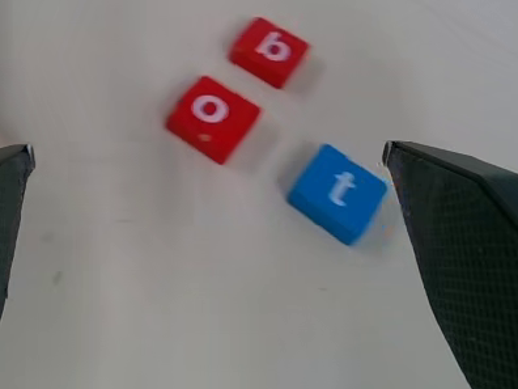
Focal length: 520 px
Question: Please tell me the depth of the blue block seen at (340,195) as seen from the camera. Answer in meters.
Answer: 0.199 meters

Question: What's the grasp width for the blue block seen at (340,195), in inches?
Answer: 1.2 inches

